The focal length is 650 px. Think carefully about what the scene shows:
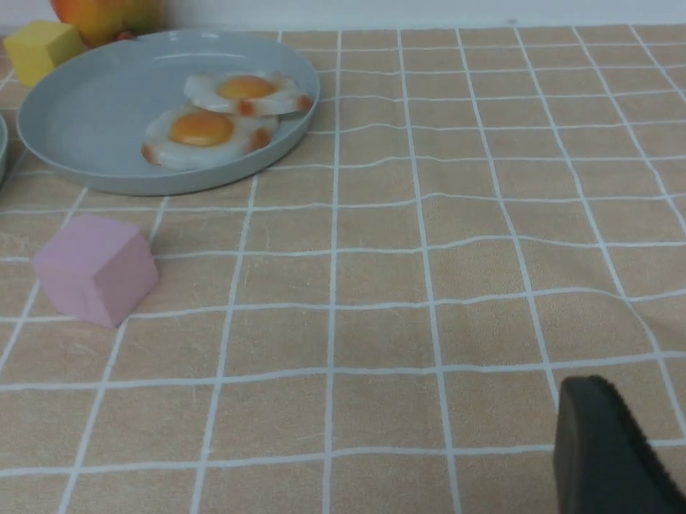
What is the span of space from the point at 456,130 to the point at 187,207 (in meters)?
0.18

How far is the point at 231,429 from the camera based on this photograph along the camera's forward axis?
0.26 meters

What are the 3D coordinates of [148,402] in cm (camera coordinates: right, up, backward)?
(-8.0, -6.1, -27.6)

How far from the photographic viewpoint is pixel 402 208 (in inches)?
14.21

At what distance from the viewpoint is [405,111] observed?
440 mm

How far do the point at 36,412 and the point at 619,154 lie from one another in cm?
34.0

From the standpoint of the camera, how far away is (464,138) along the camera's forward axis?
41.1 cm

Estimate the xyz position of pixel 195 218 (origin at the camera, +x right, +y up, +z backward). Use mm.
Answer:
(-80, 21, -364)

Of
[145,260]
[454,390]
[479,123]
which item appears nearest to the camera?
[454,390]

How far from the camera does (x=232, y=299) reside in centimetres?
31.6

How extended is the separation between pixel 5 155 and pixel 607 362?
0.34m

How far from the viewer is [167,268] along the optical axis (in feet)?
1.10

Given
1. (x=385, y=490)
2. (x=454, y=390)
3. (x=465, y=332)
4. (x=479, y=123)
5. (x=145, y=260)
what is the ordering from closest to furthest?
1. (x=385, y=490)
2. (x=454, y=390)
3. (x=465, y=332)
4. (x=145, y=260)
5. (x=479, y=123)

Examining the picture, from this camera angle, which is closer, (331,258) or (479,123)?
(331,258)

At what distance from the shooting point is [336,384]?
27.6 cm

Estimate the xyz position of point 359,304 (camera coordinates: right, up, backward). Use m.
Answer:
(0.008, -0.023, -0.310)

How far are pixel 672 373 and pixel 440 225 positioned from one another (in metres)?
0.14

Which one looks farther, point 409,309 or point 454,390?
point 409,309

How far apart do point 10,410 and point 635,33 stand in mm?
504

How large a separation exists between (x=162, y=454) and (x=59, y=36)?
0.33 metres

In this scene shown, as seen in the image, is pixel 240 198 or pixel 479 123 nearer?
pixel 240 198

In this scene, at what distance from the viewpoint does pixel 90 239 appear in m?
0.30

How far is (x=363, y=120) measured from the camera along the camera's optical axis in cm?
43.4
